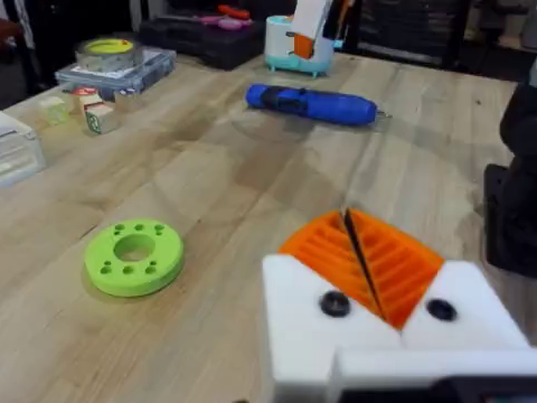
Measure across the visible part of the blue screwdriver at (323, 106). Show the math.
True size ≈ 23.1 cm
Edges: (246, 95), (385, 115)
Size in pixels = sqrt((385 - 246)^2 + (115 - 95)^2) = 140 px
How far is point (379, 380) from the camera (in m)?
0.081
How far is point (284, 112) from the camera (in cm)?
65.9
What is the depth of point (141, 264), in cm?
36.1
